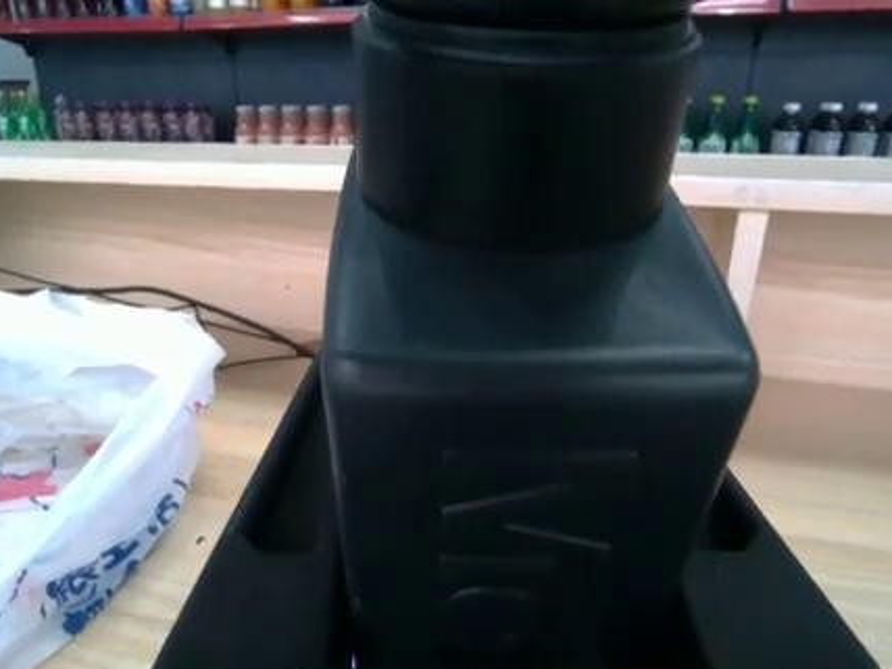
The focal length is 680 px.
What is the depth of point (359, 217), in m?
0.069
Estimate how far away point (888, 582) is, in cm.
33.9
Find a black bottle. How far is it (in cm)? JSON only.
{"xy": [538, 361], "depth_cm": 5.6}
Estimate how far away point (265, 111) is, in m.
1.715
